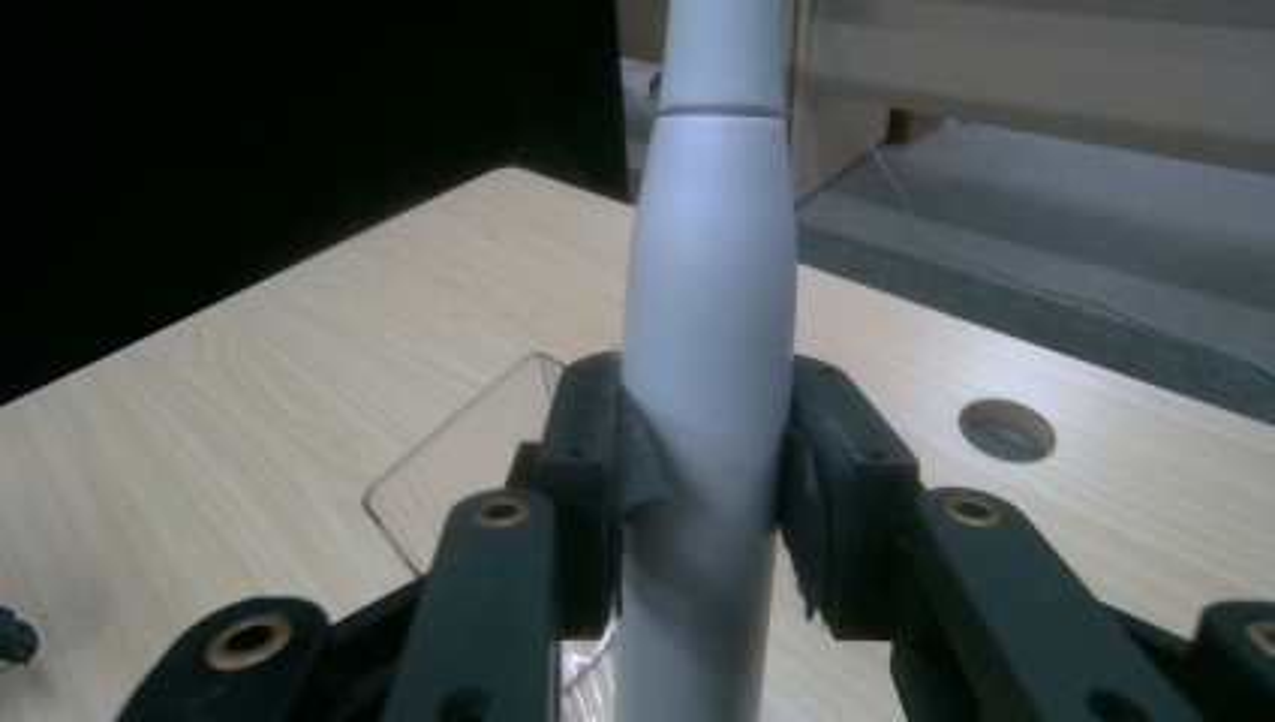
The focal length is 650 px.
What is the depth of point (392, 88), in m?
0.806
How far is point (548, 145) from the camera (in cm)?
104.2
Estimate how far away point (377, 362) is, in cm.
46.4
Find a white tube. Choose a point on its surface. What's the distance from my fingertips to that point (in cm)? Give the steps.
Where the fingertips would meet: pixel (687, 410), depth ~ 11.2 cm
White tube: pixel (711, 308), depth ~ 8.4 cm
Ahead = object depth - fingertip depth = 8.4 - 11.2 = -2.8 cm
Right of the fingertips ~ 0.1 cm
Down from the fingertips ~ -1.5 cm
Straight-line distance = sqrt(ahead**2 + right**2 + down**2) = sqrt((-2.8)**2 + 0.1**2 + (-1.5)**2) = 3.2 cm
